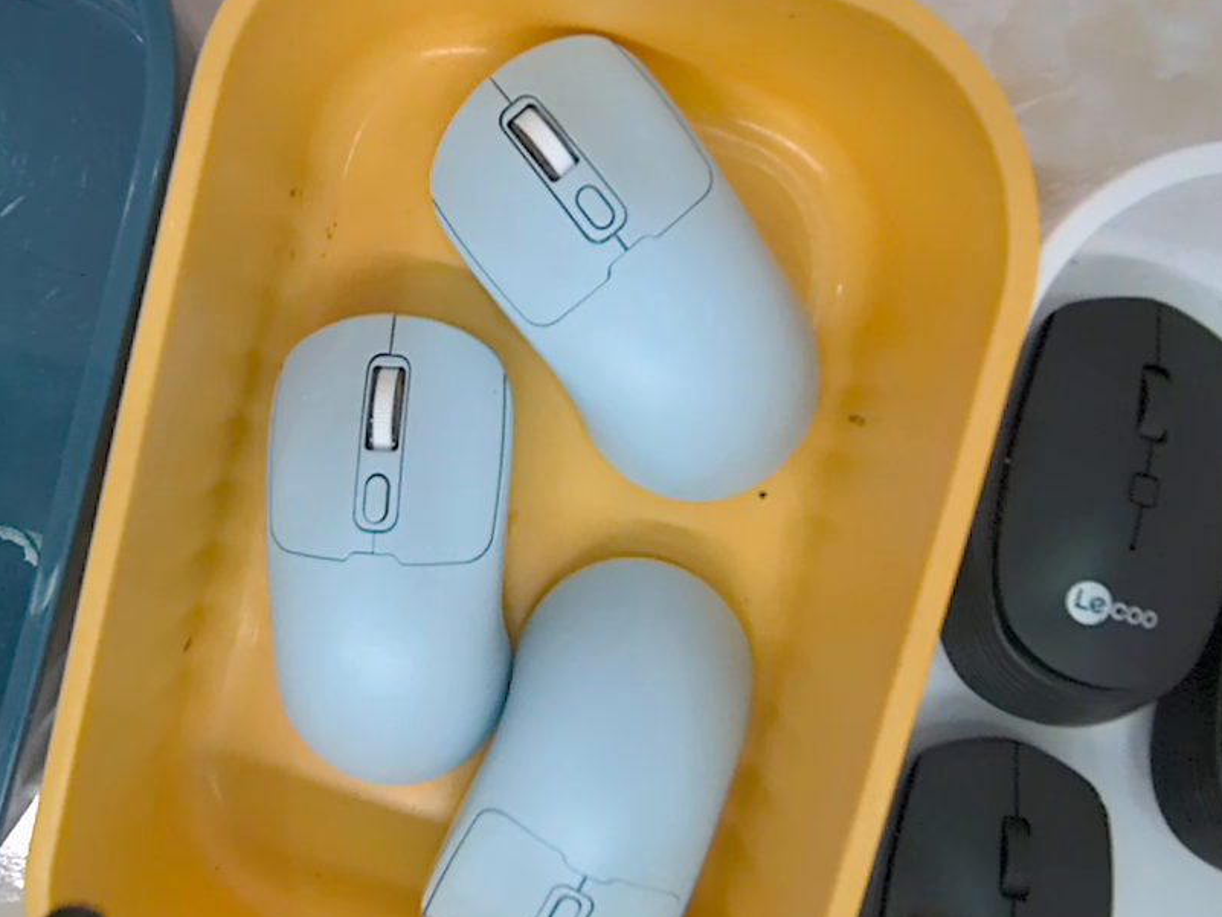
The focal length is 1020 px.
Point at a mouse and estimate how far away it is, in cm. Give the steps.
Position in the image: (588, 211)
Endpoints: (495, 71), (768, 475)
Size in the image = √((768 - 495)² + (475 - 71)²) = 488 px
Physical size ≈ 10.6 cm
Depth = focal length · physical size / size in the image = 1020 · 10.6 / 488 = 22.2 cm
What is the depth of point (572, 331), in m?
0.224
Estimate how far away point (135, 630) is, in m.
0.219
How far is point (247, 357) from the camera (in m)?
0.245
